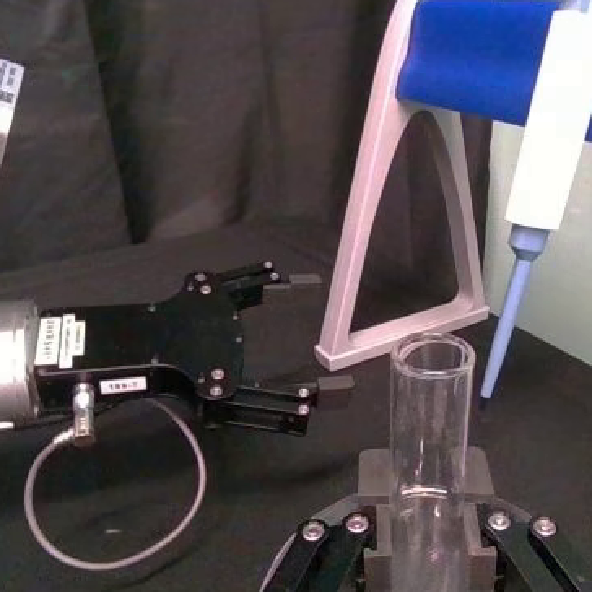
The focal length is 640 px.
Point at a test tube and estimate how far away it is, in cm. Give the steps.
Pixel: (426, 426)
Edge pixels: (392, 465), (464, 465)
Size in pixels = 464 − 392 = 72 px
True size ≈ 1.6 cm
Depth = focal length × true size ÷ size in pixels = 640 × 1.6 ÷ 72 = 14.2 cm
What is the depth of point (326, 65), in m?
0.761
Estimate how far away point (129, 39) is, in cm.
65.4
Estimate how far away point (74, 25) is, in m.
0.612
